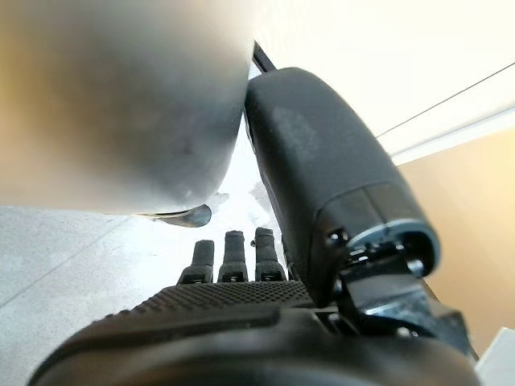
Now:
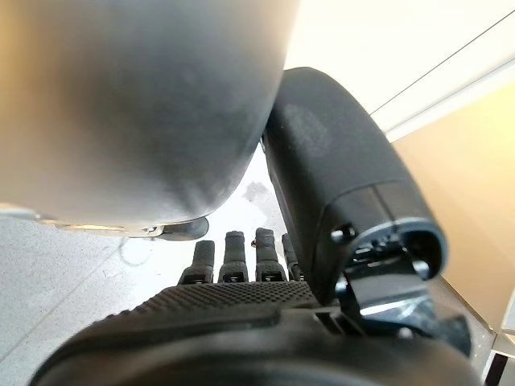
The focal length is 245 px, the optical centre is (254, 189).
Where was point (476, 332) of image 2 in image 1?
hidden
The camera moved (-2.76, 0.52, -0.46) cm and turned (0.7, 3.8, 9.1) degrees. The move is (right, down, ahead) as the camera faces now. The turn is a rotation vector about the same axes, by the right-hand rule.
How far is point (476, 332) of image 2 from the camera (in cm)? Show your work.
Match in image 1: hidden, so can't triangulate
Estimated depth ≈ 79.1 cm
